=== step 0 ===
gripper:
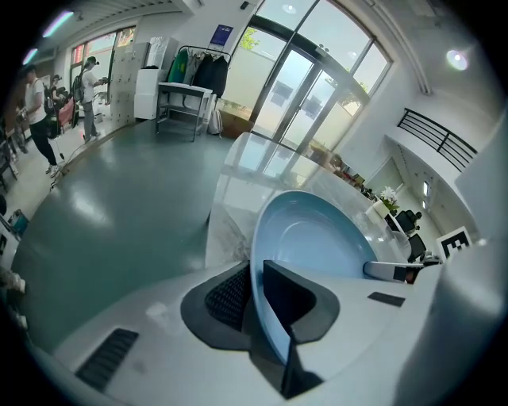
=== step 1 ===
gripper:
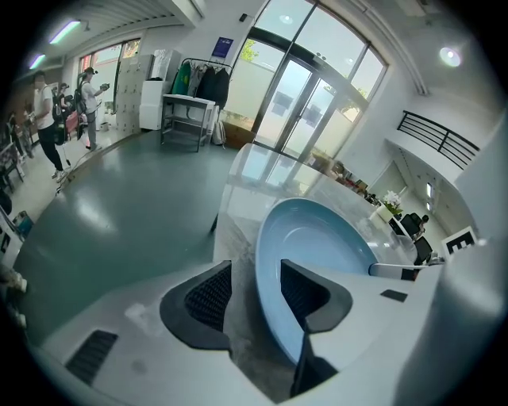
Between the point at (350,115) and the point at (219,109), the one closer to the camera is the point at (219,109).
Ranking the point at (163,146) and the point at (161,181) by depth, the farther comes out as the point at (163,146).
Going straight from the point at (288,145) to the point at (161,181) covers 292.1 centimeters.
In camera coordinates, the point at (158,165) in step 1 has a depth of 115.5 centimeters.
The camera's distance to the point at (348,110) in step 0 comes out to 222.0 centimeters.
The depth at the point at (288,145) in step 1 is 291.3 centimeters.
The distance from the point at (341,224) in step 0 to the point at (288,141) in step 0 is 327.7 centimeters.
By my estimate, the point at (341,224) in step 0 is 19.2 centimeters from the camera.
